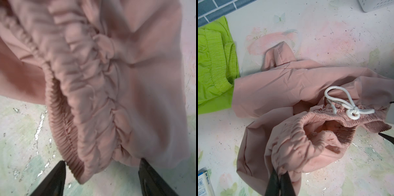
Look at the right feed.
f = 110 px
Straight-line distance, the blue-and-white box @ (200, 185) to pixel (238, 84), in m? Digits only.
0.281
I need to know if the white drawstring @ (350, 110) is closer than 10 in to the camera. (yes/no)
Yes
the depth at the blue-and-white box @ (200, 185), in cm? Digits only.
25.2
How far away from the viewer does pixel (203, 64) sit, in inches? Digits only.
12.2
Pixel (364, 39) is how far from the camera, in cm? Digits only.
40.6
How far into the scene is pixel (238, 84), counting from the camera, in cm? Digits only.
27.5
